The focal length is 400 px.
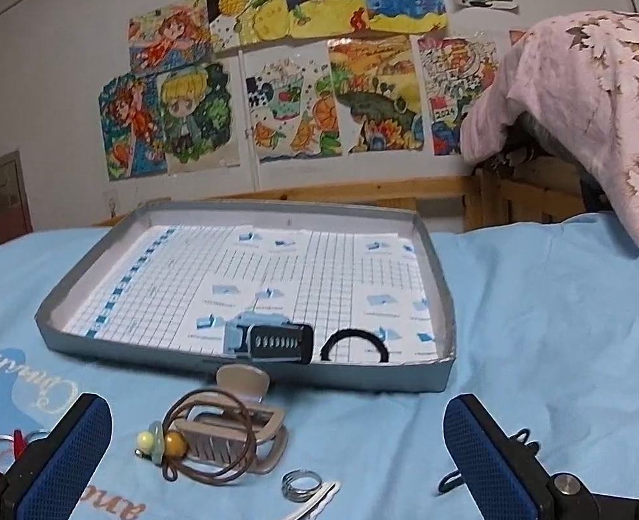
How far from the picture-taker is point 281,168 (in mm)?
1222

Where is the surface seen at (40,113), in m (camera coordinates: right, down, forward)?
(-1.096, -0.619, 1.233)

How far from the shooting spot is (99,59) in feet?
3.812

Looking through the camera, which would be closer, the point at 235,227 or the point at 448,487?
the point at 448,487

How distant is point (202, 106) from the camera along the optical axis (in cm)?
118.6

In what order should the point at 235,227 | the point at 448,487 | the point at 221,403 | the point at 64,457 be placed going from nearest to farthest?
the point at 64,457 → the point at 448,487 → the point at 221,403 → the point at 235,227

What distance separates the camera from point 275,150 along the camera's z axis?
3.964 ft

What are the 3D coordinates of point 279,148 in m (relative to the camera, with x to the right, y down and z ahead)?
(-0.118, -0.349, 1.205)

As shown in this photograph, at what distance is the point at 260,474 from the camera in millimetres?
190

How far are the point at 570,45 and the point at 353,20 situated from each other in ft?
2.533

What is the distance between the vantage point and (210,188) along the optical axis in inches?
49.54

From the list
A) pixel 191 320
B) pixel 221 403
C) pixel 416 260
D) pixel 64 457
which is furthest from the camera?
pixel 416 260

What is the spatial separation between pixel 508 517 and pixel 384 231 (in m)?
0.421

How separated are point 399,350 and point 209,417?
6.43 inches

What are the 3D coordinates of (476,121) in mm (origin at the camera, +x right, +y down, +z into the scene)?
(430, -376, 976)

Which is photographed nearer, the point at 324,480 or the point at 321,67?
the point at 324,480

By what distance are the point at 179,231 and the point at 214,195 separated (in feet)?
2.678

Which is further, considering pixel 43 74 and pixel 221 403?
pixel 43 74

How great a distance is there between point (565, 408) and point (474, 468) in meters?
0.143

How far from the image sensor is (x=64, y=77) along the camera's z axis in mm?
1188

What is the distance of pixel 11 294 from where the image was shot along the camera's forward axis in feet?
1.089

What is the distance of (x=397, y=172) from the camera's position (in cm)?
119.1

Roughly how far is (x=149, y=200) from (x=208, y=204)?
35.94 inches
